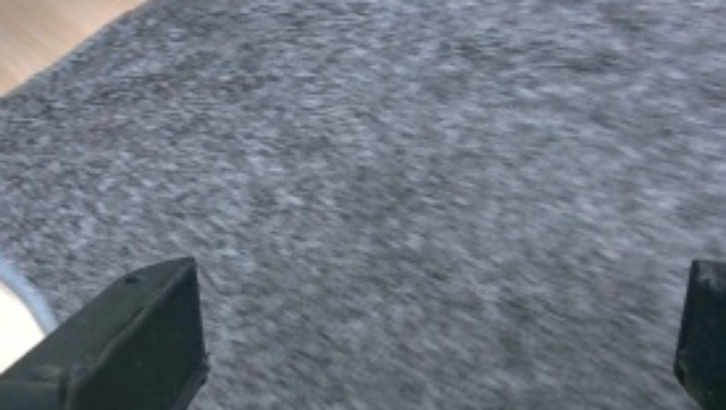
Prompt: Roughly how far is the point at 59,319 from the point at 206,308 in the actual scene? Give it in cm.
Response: 4.1

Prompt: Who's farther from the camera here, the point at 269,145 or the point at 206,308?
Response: point at 269,145

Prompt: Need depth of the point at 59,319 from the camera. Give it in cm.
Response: 15.9

